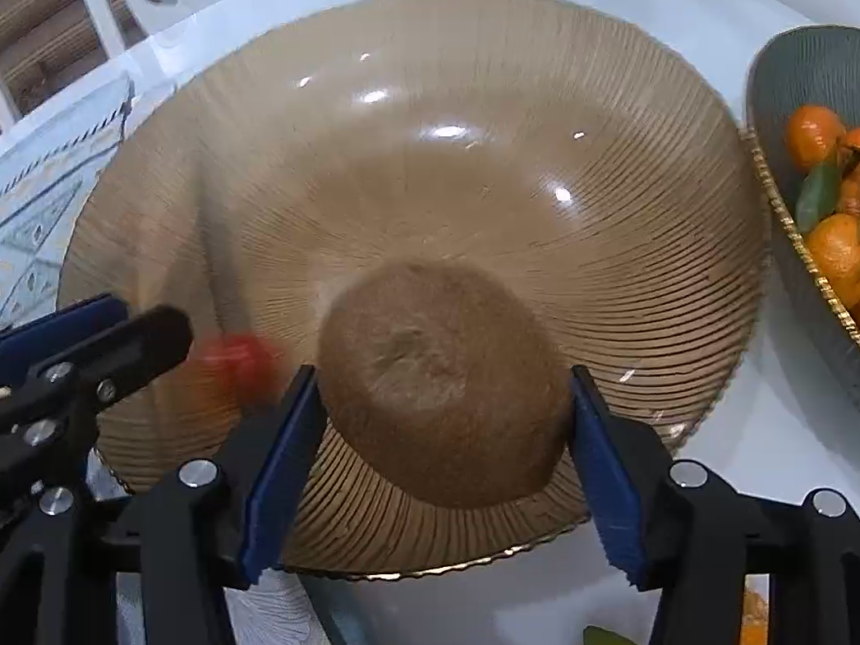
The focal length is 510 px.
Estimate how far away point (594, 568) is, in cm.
14.3
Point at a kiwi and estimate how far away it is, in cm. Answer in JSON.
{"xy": [439, 382], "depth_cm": 8.8}
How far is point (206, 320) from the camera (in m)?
0.210
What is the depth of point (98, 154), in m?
0.304
